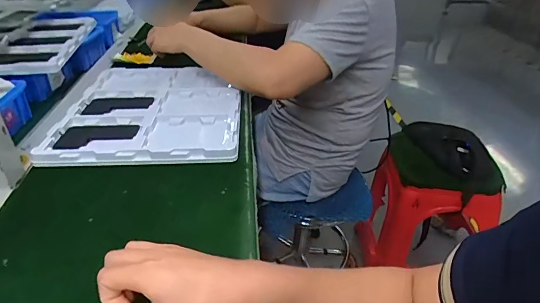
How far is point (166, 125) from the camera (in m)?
0.628
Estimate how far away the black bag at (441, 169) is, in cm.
102.2
